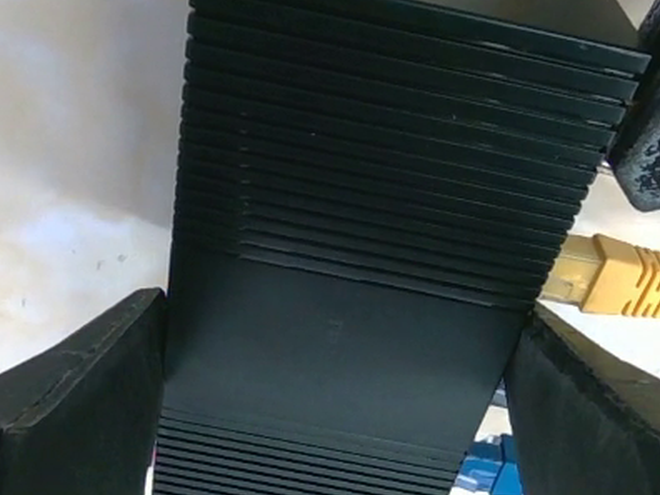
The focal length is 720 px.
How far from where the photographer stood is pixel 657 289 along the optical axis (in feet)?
0.44

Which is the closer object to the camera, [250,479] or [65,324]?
[250,479]

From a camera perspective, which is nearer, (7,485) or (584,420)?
(7,485)

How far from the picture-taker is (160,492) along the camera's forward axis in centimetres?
15.7

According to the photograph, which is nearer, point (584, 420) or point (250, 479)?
point (584, 420)

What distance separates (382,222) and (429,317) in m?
0.02

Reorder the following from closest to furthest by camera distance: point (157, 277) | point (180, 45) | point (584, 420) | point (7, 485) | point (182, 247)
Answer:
1. point (7, 485)
2. point (584, 420)
3. point (182, 247)
4. point (180, 45)
5. point (157, 277)

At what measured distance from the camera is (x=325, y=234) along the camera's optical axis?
123 millimetres

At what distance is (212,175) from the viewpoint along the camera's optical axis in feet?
0.39

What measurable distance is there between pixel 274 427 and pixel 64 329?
2.69 inches

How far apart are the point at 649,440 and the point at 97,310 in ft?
0.45

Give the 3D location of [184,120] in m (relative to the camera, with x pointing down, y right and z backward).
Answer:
(-0.020, -0.024, -0.115)

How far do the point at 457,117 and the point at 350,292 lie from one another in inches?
1.46

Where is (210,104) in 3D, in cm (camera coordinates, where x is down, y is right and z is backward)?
(-2.3, -1.9, -11.3)

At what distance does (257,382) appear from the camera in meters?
0.14

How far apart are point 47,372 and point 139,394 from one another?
27mm

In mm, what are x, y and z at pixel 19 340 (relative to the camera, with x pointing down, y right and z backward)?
(24, -79, -184)

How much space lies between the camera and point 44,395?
0.09 meters

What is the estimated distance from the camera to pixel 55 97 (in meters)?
0.15

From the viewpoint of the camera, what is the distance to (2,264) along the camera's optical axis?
173 millimetres

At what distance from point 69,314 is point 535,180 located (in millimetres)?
121

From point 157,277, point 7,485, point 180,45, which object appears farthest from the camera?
point 157,277

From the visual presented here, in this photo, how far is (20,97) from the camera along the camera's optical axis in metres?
0.15
